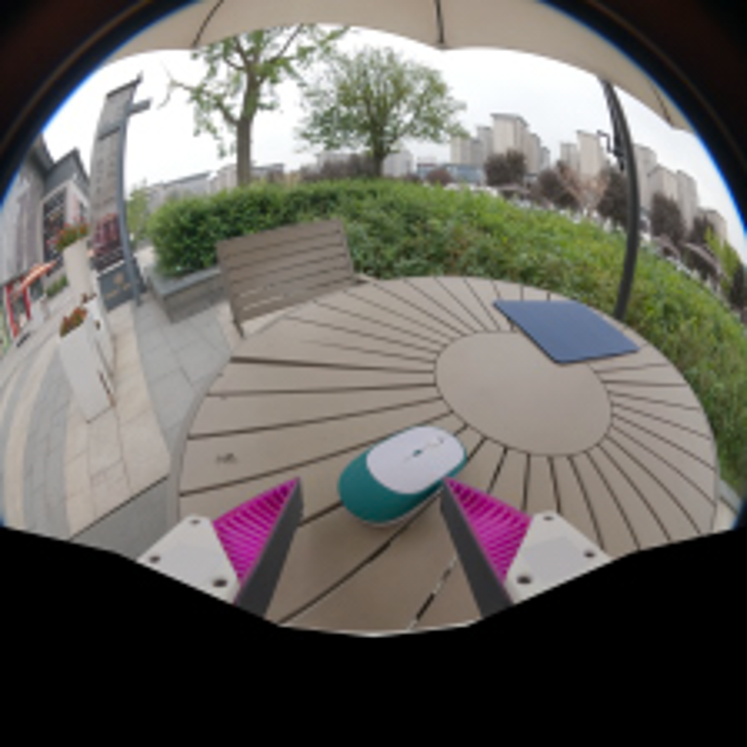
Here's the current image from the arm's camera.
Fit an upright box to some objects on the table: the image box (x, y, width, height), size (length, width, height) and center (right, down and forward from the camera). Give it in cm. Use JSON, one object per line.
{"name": "teal and white mouse", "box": [340, 427, 127, 100], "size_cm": [9.4, 5.1, 2.7], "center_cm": [2.3, 7.4, 20.0]}

